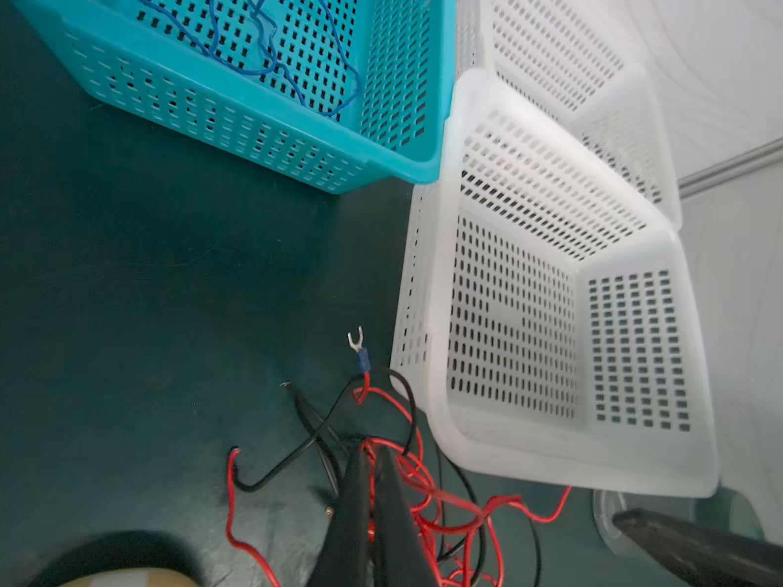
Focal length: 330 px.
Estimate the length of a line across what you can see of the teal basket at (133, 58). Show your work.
Physical span ≈ 23.7 cm
Edges: (94, 96), (450, 96)
Apparent span = 450 − 94 = 356 px
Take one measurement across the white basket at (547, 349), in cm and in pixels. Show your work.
Physical span ≈ 27.1 cm
Edges: (546, 481), (588, 151)
Apparent span = √((588 − 546)² + (481 − 151)²) = 333 px
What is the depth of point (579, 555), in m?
0.339
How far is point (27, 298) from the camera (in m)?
0.184
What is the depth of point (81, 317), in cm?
19.3
